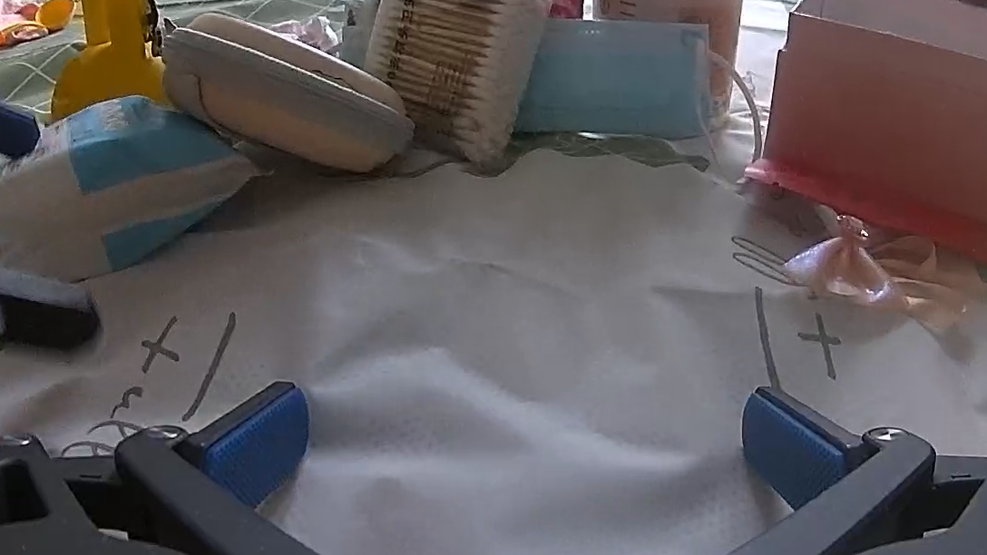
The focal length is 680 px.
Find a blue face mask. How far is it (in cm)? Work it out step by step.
Position in the image: (613, 79)
Opposite edges: (611, 135), (615, 21)
Span in the image = √((615 − 611)² + (135 − 21)²) = 114 px
Real span ≈ 4.9 cm
Depth = focal length × real span ÷ span in the image = 680 × 4.9 ÷ 114 = 29.2 cm
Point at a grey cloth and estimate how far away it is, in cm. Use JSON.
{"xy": [513, 310], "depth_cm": 18.7}
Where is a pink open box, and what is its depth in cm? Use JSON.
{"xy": [976, 111], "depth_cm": 21.9}
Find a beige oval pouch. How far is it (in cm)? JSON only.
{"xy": [287, 92], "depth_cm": 21.9}
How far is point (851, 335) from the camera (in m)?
0.171
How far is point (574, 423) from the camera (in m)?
0.149
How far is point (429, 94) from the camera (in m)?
0.265
